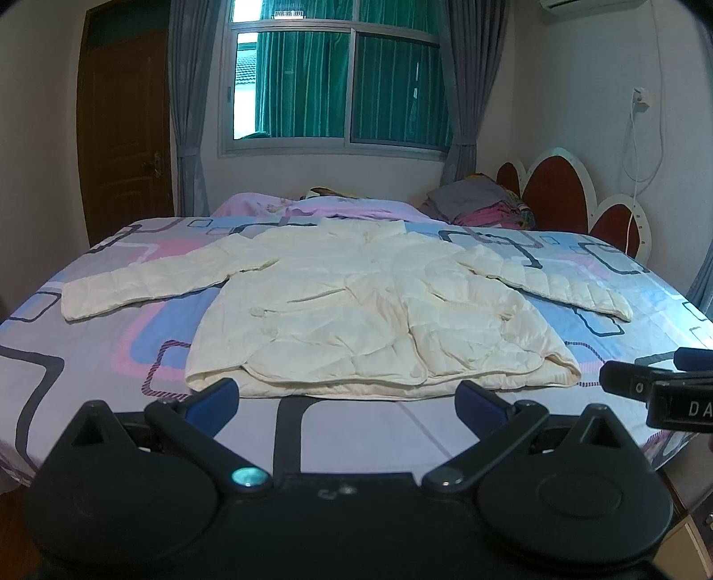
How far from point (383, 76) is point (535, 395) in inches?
88.71

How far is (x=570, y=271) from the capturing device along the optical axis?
75.2cm

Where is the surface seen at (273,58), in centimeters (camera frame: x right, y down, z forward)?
(-51.0, -162.3, 173.4)

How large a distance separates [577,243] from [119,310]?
1.329 metres

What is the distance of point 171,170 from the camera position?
189.6 centimetres

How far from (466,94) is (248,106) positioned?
1.491 meters

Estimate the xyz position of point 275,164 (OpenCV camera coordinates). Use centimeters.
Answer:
(-50.0, -91.3, 204.0)

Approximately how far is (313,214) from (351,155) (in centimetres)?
122.4

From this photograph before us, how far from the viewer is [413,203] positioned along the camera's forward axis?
2269 millimetres

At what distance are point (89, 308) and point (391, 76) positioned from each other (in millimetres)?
2257

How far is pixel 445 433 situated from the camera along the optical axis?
12.19 inches

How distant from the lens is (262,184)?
2082 millimetres

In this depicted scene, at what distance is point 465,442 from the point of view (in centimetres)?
30.0

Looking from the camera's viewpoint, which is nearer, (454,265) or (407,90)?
(454,265)

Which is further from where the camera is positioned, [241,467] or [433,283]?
[433,283]

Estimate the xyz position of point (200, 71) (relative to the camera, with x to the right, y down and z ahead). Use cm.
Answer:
(-94.0, -144.5, 155.0)

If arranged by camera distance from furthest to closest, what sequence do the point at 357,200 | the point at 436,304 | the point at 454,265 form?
the point at 357,200 → the point at 454,265 → the point at 436,304

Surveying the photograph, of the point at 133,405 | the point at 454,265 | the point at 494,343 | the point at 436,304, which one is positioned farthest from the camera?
the point at 454,265

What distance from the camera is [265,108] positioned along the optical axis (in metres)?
1.914

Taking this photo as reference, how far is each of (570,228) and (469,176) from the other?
0.840m

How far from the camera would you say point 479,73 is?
178.1 cm

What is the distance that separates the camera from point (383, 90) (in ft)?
6.345

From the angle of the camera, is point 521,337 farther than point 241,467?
Yes
